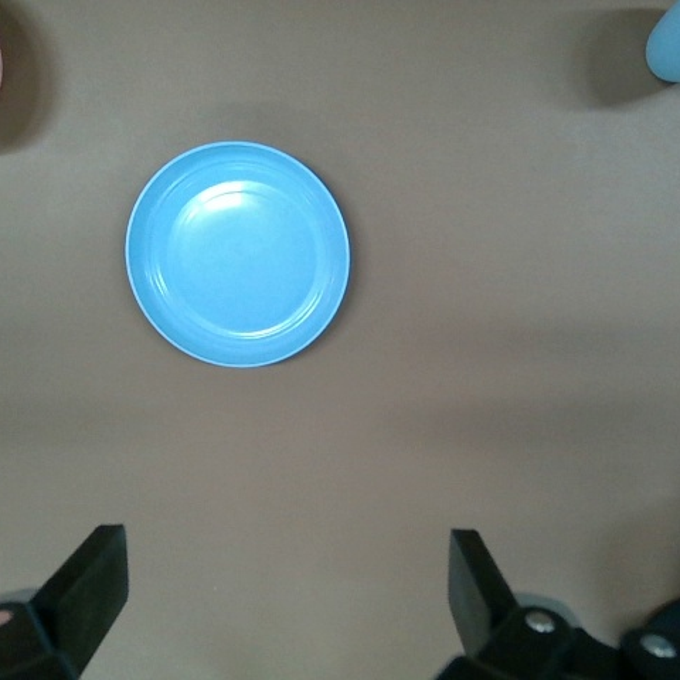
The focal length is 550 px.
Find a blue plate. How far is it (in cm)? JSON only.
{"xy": [238, 254], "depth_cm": 50.2}
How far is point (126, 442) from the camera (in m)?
0.553
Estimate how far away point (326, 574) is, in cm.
58.3
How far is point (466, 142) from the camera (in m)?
0.482
